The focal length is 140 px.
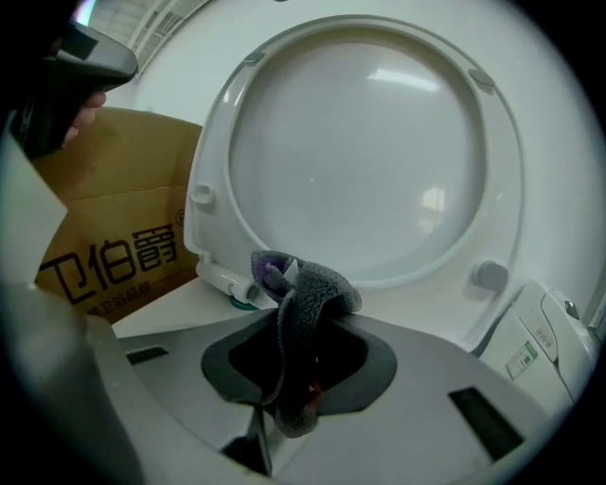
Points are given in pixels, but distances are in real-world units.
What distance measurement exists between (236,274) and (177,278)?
0.200 meters

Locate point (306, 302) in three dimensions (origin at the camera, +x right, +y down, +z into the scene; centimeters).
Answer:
(0.2, 3.8, 8.1)

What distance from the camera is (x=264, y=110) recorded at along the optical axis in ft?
0.375

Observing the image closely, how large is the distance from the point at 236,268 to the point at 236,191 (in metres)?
0.086

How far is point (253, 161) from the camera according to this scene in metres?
0.129

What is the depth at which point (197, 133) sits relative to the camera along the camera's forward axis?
193 mm

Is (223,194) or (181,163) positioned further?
(181,163)

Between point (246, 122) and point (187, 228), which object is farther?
point (187, 228)

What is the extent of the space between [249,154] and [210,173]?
60 mm

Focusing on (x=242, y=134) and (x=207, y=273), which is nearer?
(x=242, y=134)

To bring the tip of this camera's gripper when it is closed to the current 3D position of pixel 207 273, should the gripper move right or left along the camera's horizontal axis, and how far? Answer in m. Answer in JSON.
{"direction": "left", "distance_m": 0.114}

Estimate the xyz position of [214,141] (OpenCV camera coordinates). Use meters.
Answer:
(-0.109, -0.121, 0.138)

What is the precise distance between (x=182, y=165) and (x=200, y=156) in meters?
0.105

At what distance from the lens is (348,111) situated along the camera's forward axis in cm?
9.3

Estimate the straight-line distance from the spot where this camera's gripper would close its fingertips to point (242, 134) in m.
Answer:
0.177

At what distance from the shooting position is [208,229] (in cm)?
15.7

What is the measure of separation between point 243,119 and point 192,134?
0.165 meters

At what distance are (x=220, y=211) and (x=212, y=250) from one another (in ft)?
0.167

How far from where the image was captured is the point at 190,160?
0.205 meters

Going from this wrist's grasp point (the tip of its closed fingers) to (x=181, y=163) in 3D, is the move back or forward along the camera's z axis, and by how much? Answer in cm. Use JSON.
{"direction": "forward", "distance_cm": 8.4}

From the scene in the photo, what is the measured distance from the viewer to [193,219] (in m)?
0.158

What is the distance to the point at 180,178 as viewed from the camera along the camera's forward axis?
20.0cm

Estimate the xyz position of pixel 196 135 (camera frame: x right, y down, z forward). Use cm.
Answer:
(-20.0, -19.5, 19.4)

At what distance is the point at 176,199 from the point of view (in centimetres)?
20.5

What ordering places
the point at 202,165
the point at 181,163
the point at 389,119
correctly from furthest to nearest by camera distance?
the point at 181,163 > the point at 202,165 > the point at 389,119

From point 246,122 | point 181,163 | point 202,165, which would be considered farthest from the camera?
point 181,163

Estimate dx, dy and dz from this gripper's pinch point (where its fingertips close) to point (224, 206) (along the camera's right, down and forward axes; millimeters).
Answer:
(-81, -90, 40)
